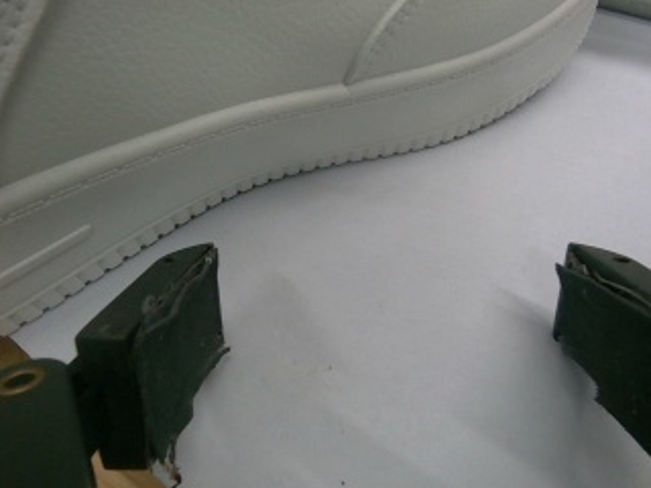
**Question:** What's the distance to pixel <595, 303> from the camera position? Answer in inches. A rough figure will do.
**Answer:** About 3 in.

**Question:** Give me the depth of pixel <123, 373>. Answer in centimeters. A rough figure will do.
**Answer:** Somewhere near 6 cm.

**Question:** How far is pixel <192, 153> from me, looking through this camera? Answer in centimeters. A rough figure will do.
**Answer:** Looks like 11 cm.

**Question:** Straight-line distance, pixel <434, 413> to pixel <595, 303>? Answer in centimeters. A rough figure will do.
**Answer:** My estimate is 4 cm.

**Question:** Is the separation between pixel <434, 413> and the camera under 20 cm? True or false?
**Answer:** True

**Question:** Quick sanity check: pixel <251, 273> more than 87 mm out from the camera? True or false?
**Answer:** True

